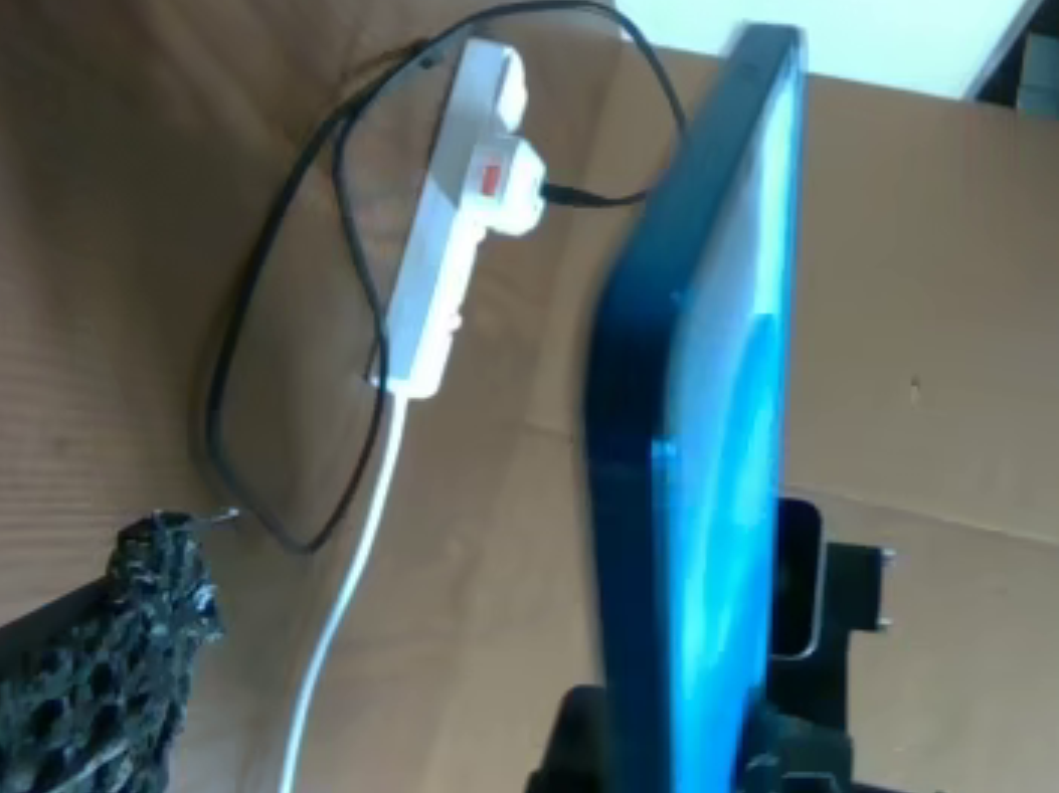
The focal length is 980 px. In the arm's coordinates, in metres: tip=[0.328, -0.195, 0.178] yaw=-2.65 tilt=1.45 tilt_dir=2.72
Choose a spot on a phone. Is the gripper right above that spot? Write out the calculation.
Phone: pixel (692, 399)
Going straight down, the gripper lands at: (666, 624)
Error right in the picture ~ 0.020 m
Error up in the picture ~ 0.011 m
Picture right, in the arm's axes = (cos(yaw), sin(yaw)) = (cos(-2.65), sin(-2.65)) = (-0.882, -0.472)
Picture up, in the arm's axes = (-sin(yaw), cos(yaw)) = (0.472, -0.882)
Move = error right * picture right + error up * picture up = 0.020 * (-0.882, -0.472) + 0.011 * (0.472, -0.882) = (-0.012, -0.019) m
Target = tip + move = (0.328, -0.195) + (-0.012, -0.019) = (0.316, -0.214) m
Distance to move = sqrt((-0.012)**2 + (-0.019)**2) = 0.022 m
Lined up (within 0.02 m)? 0.022 >= 0.02, so no
